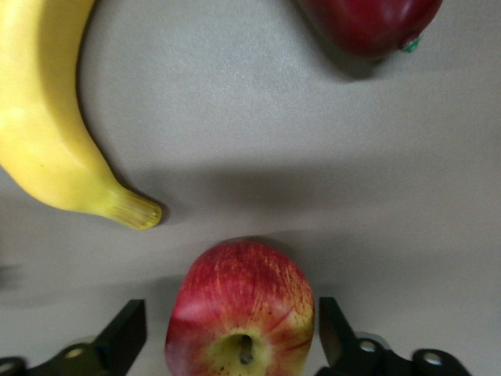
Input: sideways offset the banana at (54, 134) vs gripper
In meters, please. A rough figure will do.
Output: left: 0.08
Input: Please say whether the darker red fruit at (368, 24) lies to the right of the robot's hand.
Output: yes
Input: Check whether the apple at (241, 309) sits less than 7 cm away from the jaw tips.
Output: yes
